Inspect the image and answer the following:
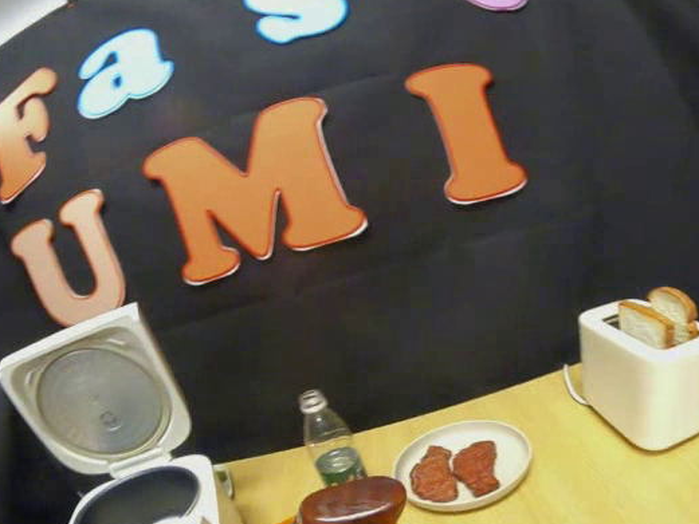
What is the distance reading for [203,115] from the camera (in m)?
0.736

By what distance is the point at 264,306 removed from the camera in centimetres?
77.8

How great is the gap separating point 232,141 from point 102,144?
0.287 metres

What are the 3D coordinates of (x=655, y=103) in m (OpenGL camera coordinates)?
(0.669, 0.433, -0.711)

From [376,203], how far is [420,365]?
354 mm

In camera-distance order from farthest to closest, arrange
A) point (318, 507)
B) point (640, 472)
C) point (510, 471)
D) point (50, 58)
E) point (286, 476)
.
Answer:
point (50, 58), point (286, 476), point (510, 471), point (640, 472), point (318, 507)

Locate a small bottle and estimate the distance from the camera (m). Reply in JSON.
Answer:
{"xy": [332, 446], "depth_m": 0.464}

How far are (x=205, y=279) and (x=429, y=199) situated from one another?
0.441 m

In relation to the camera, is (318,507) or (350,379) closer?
(318,507)

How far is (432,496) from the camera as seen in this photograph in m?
0.467

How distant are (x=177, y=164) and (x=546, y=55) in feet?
2.502

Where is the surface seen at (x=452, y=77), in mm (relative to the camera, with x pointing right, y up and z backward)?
(194, 403, -730)

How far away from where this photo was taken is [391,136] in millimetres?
746

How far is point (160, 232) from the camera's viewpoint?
76.1 centimetres

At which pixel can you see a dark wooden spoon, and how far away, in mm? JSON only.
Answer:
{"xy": [349, 511], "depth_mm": 96}

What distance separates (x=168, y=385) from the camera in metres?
0.500

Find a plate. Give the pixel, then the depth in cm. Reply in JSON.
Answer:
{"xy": [506, 446], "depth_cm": 52.7}

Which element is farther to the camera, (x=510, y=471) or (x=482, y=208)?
(x=482, y=208)

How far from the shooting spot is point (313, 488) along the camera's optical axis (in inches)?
22.83

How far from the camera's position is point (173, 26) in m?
0.718

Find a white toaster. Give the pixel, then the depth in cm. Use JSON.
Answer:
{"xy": [650, 379], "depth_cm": 39.0}
